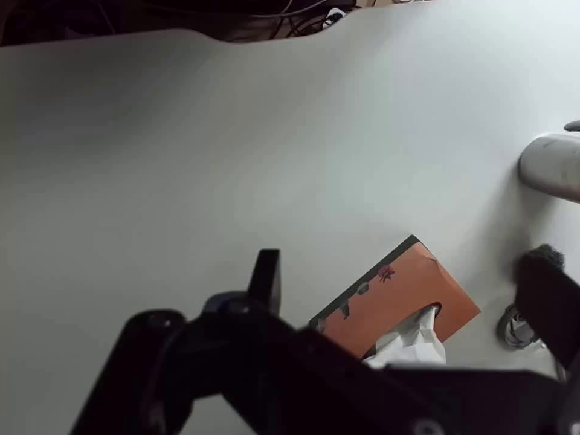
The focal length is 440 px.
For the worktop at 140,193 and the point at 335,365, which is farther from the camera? the worktop at 140,193
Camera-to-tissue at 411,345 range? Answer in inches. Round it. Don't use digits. twenty-four inches
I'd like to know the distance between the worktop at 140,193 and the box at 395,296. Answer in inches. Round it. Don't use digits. seventeen inches
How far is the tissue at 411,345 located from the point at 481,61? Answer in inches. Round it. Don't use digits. eighteen inches
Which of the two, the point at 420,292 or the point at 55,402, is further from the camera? the point at 55,402
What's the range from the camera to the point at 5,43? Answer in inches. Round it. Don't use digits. twenty-six inches
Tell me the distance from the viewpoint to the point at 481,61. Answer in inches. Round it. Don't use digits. twenty-seven inches
